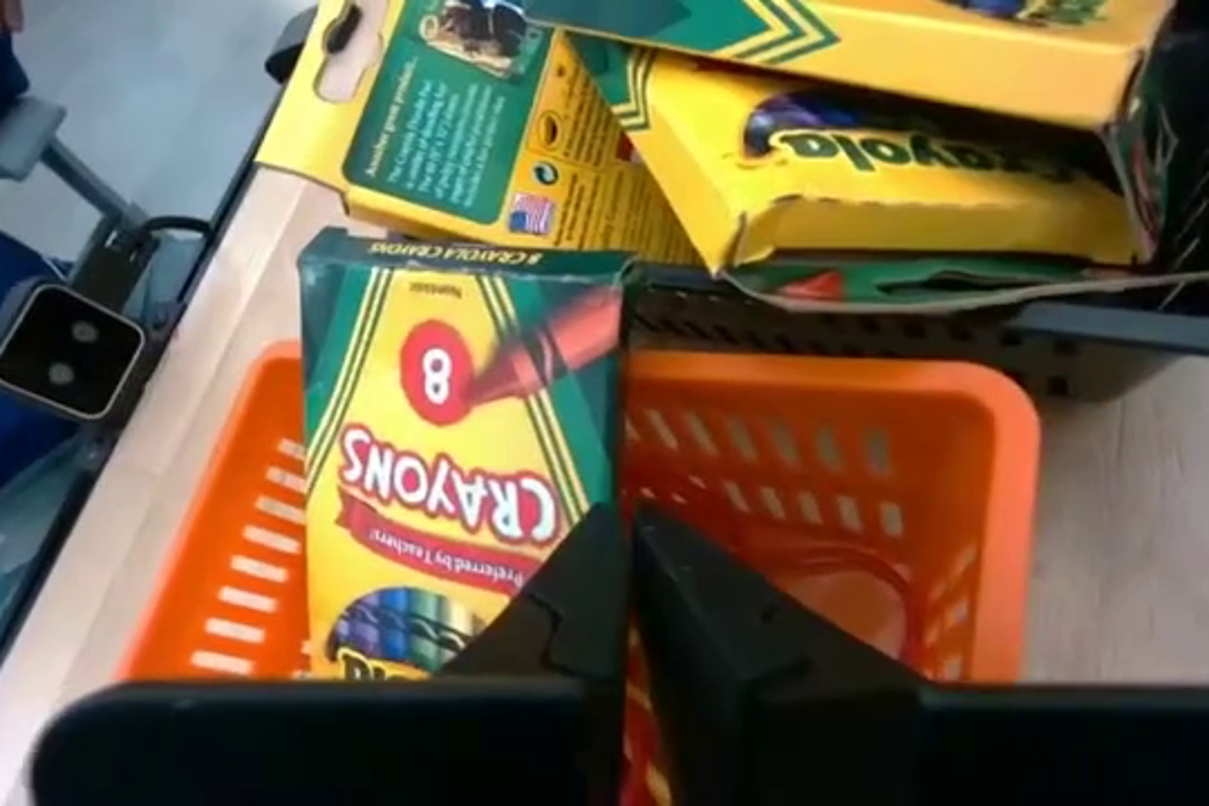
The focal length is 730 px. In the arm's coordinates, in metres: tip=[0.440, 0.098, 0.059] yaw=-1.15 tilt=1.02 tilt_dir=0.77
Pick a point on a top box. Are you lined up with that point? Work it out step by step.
Top box: at (1035, 59)
Going straight down, the gripper lands at: (732, 621)
Gap right in the image ≈ 0.069 m
Gap up in the image ≈ 0.047 m
Image right, in the arm's axes = (cos(yaw), sin(yaw)) = (cos(-1.15), sin(-1.15)) = (0.408, -0.913)
Image up, in the arm's axes = (-sin(yaw), cos(yaw)) = (0.913, 0.408)
Move = gap right × image right + gap up × image up = 0.069 × (0.408, -0.913) + 0.047 × (0.913, 0.408) = (0.071, -0.044) m
Goal = tip + move = (0.440, 0.098) + (0.071, -0.044) = (0.511, 0.054) m
Distance to move = √(0.071² + (-0.044)²) = 0.084 m
Lined up (within 0.02 m)? 0.084 ≥ 0.02, so no
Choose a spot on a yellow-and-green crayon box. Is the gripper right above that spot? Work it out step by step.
Yellow-and-green crayon box: at (807, 166)
Going straight down, the gripper lands at: (732, 621)
Gap right in the image ≈ 0.039 m
Gap up in the image ≈ 0.040 m
Image right, in the arm's axes = (cos(yaw), sin(yaw)) = (cos(-1.15), sin(-1.15)) = (0.408, -0.913)
Image up, in the arm's axes = (-sin(yaw), cos(yaw)) = (0.913, 0.408)
Move = gap right × image right + gap up × image up = 0.039 × (0.408, -0.913) + 0.040 × (0.913, 0.408) = (0.052, -0.019) m
Goal = tip + move = (0.440, 0.098) + (0.052, -0.019) = (0.492, 0.079) m
Distance to move = √(0.052² + (-0.019)²) = 0.055 m
Lined up (within 0.02 m)? 0.055 ≥ 0.02, so no
